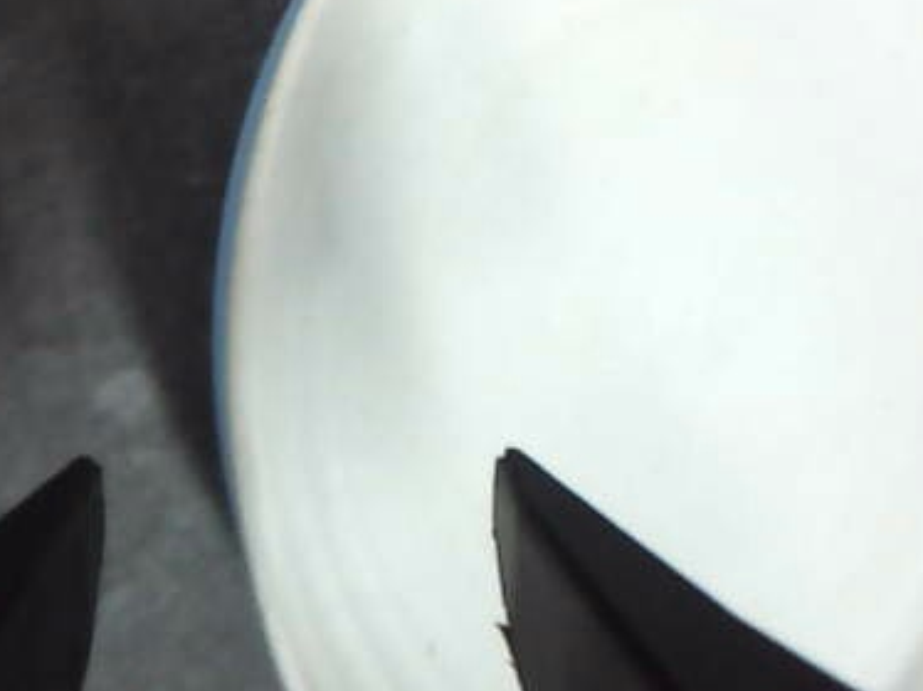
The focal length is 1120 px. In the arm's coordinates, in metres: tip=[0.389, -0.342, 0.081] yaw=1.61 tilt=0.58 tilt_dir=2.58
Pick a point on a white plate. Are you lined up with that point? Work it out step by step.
White plate: at (655, 245)
Where the gripper would land: (194, 446)
Offset right in the image ≈ 0.081 m
Offset up in the image ≈ 0.032 m
Image right, in the arm's axes = (cos(yaw), sin(yaw)) = (cos(1.61), sin(1.61)) = (-0.039, 0.999)
Image up, in the arm's axes = (-sin(yaw), cos(yaw)) = (-0.999, -0.039)
Move = offset right × image right + offset up × image up = 0.081 × (-0.039, 0.999) + 0.032 × (-0.999, -0.039) = (-0.035, 0.080) m
Goal = tip + move = (0.389, -0.342) + (-0.035, 0.080) = (0.354, -0.262) m
Length of the move = √((-0.035)² + 0.080²) = 0.087 m
Lined up (within 0.02 m)? 0.087 ≥ 0.02, so no
